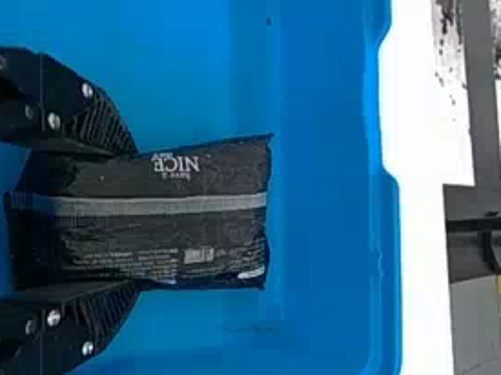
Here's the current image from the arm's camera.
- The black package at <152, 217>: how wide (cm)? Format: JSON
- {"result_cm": 5.6}
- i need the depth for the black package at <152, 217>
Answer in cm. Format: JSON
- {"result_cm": 16.9}
